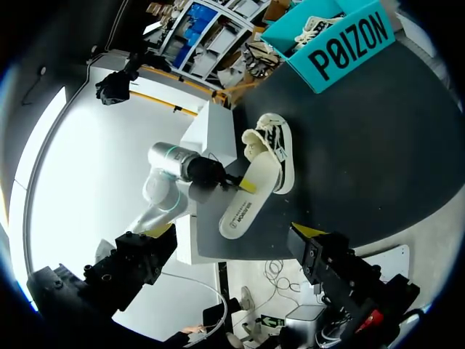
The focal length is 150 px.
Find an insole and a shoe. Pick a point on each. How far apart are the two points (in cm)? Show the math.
Insole: at (262, 174), depth: about 36.2 cm
Shoe: at (272, 137), depth: about 39.3 cm
Gap in the image plane: about 10.2 cm
Depth gap = 39.3 - 36.2 = 3.1 cm
Distance = sqrt(gap in the image plane^2 + depth gap^2) = sqrt(10.2^2 + 3.1^2) = 10.7 cm
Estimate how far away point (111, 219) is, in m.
1.099
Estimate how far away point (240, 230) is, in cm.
31.6
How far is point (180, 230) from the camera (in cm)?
137.6
